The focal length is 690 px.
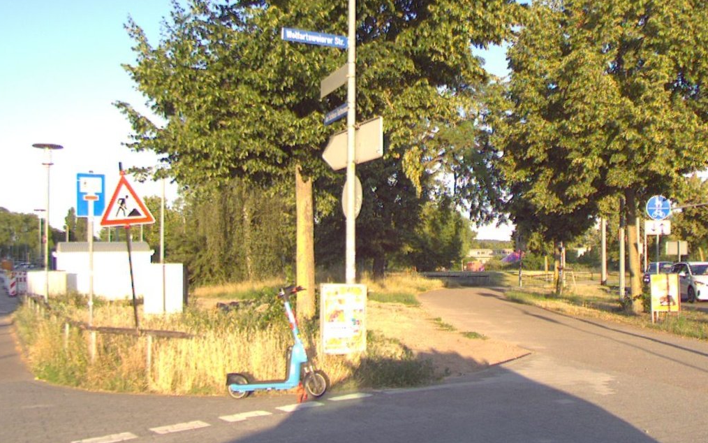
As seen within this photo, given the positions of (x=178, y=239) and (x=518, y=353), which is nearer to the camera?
(x=518, y=353)

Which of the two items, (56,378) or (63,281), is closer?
(56,378)

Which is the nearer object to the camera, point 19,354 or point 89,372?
point 89,372

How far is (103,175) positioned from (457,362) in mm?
5945

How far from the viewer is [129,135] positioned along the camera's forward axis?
38.5 ft

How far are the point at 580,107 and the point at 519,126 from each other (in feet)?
6.16

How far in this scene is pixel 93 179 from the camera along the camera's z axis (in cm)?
1039

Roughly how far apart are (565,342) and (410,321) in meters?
4.36

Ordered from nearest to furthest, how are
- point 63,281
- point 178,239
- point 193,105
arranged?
point 193,105, point 63,281, point 178,239

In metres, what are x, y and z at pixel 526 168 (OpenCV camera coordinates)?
(4.91, -1.46, 19.56)

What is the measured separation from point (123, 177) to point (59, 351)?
2689mm

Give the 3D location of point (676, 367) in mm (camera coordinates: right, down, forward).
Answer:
(4617, 2013, 9697)

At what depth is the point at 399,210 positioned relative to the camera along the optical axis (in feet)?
98.1

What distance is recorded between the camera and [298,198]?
12641 mm

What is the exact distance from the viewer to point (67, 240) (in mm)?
29236

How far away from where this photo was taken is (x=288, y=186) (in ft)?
43.5

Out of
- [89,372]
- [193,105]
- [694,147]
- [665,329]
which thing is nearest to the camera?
[89,372]

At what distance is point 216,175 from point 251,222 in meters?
23.0

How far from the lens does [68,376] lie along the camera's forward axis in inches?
369

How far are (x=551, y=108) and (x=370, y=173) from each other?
9.75 meters

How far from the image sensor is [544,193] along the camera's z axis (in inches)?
734

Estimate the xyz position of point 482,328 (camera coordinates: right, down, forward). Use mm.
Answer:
(2806, 2229, 14904)

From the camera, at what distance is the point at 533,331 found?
1434 cm
